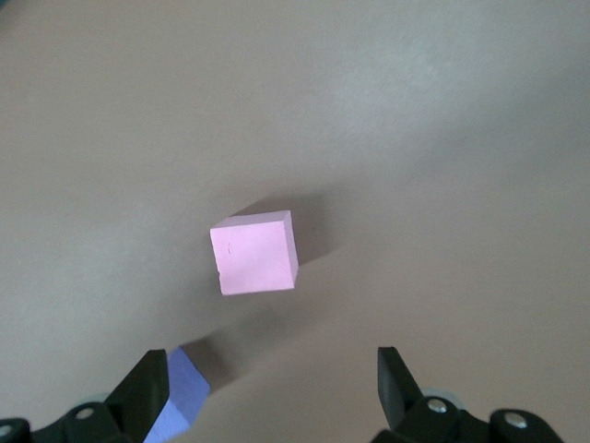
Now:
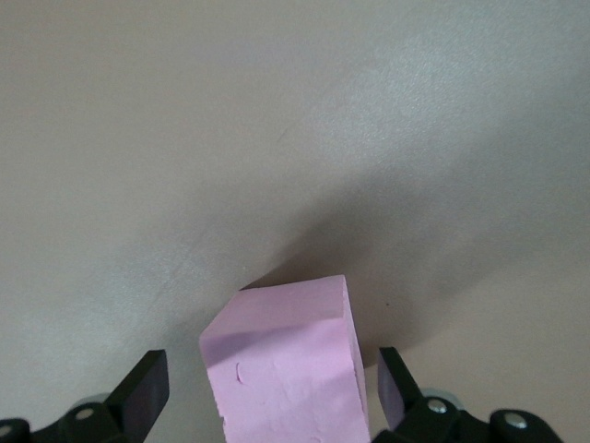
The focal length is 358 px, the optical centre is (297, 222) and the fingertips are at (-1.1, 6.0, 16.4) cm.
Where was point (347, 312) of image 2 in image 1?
[286, 220]
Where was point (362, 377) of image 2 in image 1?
[294, 255]
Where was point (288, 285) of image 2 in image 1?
[257, 214]
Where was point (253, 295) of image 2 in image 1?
[238, 218]
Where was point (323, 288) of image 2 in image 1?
[276, 216]
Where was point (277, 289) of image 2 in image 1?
[251, 217]
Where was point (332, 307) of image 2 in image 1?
[279, 218]
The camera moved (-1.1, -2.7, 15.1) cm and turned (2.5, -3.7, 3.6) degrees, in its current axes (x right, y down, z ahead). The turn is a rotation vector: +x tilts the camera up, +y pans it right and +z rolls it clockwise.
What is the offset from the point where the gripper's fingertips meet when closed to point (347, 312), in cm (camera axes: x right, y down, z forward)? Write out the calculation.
In image 1: (286, 220)
Lens distortion: small
Without the rotation = (286, 220) rotated by (-2.5, 3.7, -3.6) degrees = (310, 236)
Disparity in y = 236 - 312 = -76 px
Pixels from centre = 236 - 222 = 14 px
Depth = (focal length * move down - pixels from centre * move ahead) / disparity = (358 * (-2.7) - 14 * 15.1) / (-76) = (-966.6 - 211.4) / (-76) = -1178 / (-76) = 15.5 cm
Right of the camera = (x - centre x) * depth / focal length = (347 - 297) * 15.5 / 358 = 2.2 cm
Down from the camera = (y - centre y) * depth / focal length = (312 - 222) * 15.5 / 358 = 3.9 cm
From the fingertips = (right, down, depth) - fingertips = (2.2, 3.9, 15.5) - (-1.1, 6.0, 16.4) = (3.3, -2.1, -0.9) cm
Would the fingertips close on that exact spot? no
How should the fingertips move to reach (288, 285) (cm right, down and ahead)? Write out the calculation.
In image 1: (257, 214)
Lens distortion: small
Without the rotation = (257, 214) rotated by (-2.5, 3.7, -3.6) degrees = (280, 231)
Disparity in y = 231 - 285 = -54 px
Pixels from centre = 231 - 222 = 9 px
Depth = (focal length * move down - pixels from centre * move ahead) / disparity = (358 * (-2.7) - 9 * 15.1) / (-54) = (-966.6 - 135.9) / (-54) = -1102.5 / (-54) = 20.4 cm
Right of the camera = (x - centre x) * depth / focal length = (288 - 297) * 20.4 / 358 = -0.5 cm
Down from the camera = (y - centre y) * depth / focal length = (285 - 222) * 20.4 / 358 = 3.6 cm
From the fingertips = (right, down, depth) - fingertips = (-0.5, 3.6, 20.4) - (-1.1, 6.0, 16.4) = (0.6, -2.4, 4.0) cm
Would the fingertips close on that exact spot? no
